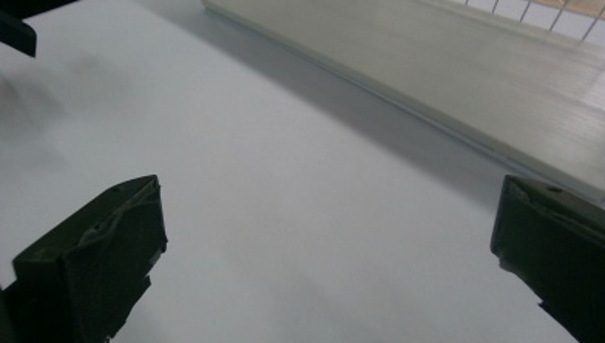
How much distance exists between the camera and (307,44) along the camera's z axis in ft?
0.968

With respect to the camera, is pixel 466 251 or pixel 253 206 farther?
pixel 253 206

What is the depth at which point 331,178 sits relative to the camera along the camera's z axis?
0.731ft

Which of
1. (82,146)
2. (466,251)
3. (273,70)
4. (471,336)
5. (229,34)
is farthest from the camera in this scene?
(229,34)

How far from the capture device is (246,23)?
1.084ft

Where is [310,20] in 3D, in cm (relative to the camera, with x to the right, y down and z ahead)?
(0.8, -14.5, 32.0)

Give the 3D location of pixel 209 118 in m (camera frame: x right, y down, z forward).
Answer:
(-0.074, -0.042, 0.265)

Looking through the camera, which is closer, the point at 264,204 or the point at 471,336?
the point at 471,336

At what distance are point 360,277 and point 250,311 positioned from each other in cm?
6.1

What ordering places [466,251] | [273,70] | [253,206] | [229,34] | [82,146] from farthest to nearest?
[229,34] → [273,70] → [82,146] → [253,206] → [466,251]

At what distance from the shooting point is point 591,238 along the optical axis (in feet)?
0.211

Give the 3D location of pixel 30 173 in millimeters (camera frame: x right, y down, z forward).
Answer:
(-198, 2, 238)

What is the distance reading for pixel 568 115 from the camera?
0.747ft

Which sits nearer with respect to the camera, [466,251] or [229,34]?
[466,251]

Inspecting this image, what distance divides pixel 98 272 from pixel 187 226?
147mm

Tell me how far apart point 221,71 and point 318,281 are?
208 mm

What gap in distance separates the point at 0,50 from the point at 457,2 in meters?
0.468

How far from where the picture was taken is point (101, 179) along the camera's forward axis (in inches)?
9.13

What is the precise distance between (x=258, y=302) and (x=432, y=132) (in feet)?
0.545

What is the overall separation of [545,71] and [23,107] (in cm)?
42.9

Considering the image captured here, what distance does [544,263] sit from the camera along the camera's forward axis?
0.075 metres

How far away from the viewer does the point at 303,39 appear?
0.300 metres

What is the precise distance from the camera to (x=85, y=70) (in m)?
0.313
